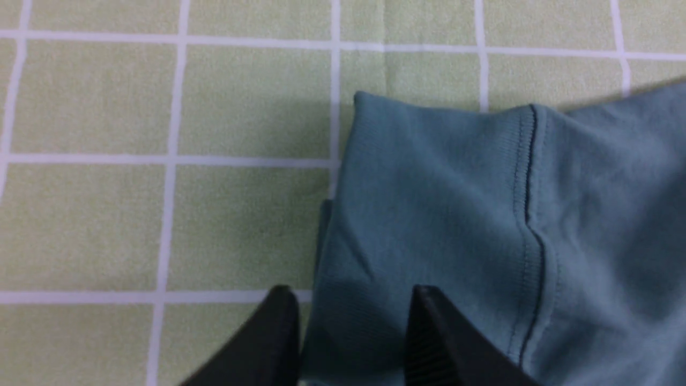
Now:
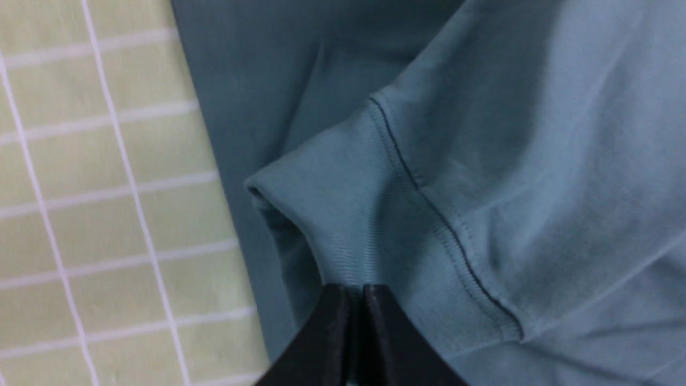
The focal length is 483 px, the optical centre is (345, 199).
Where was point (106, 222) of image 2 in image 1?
out of view
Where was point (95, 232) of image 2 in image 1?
out of view
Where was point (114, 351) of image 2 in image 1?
out of view
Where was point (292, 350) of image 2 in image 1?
on the gripper
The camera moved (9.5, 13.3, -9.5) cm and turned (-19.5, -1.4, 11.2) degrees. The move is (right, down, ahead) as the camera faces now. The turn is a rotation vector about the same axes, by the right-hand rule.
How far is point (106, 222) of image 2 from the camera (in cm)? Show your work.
Match in image 1: out of view, so can't triangulate
Estimated depth ≈ 25.1 cm
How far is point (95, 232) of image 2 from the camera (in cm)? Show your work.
Match in image 1: out of view, so can't triangulate
Estimated depth ≈ 25.1 cm
